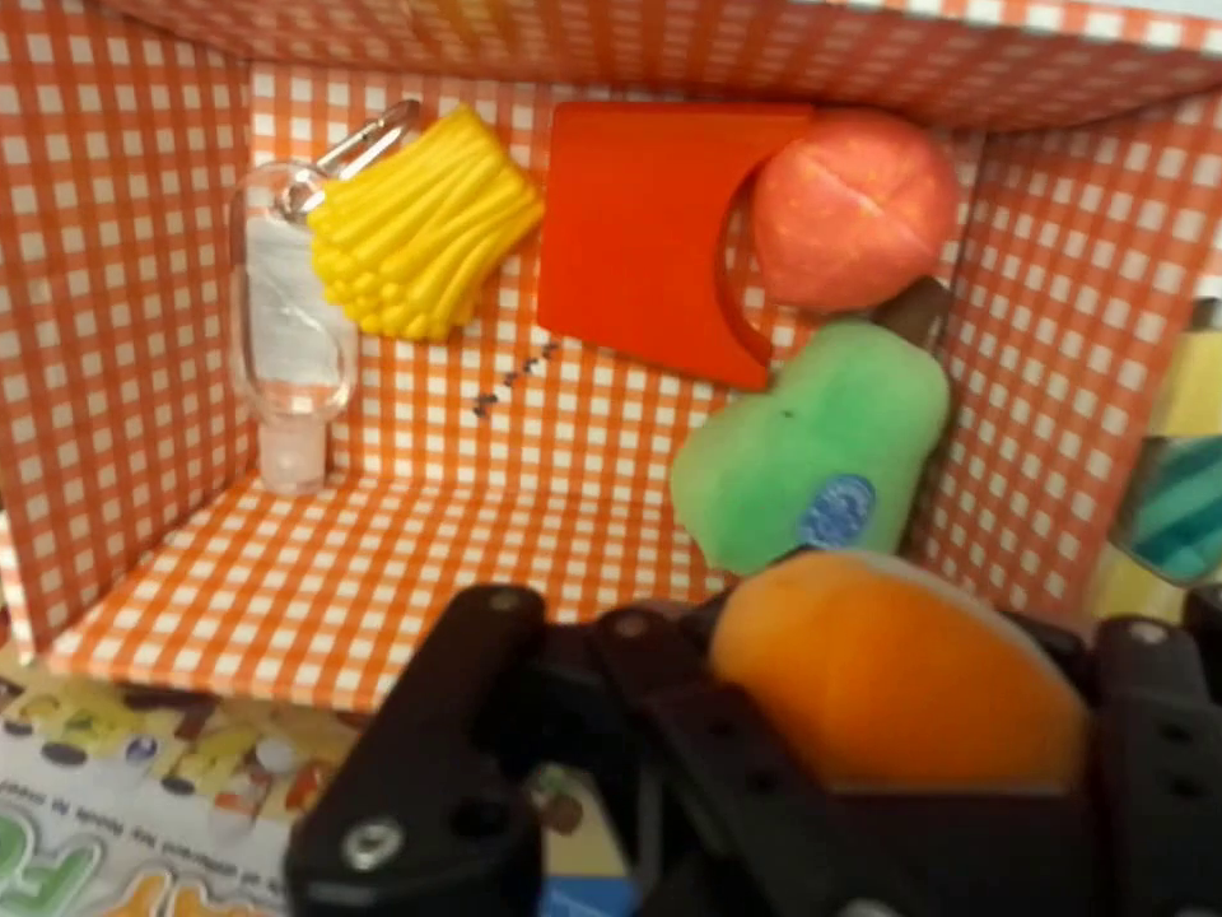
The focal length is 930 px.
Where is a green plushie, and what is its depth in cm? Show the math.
Location: (826, 446)
Edges: (705, 562), (942, 372)
Size in the image = √((942 − 705)² + (562 − 372)²) = 304 px
Actual size ≈ 8.3 cm
Distance from the camera = focal length × actual size / size in the image = 930 × 8.3 / 304 = 25.4 cm
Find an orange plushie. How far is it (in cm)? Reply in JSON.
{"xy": [903, 675], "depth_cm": 11.3}
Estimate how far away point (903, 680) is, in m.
0.112
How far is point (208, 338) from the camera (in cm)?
27.6
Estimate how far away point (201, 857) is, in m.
0.234
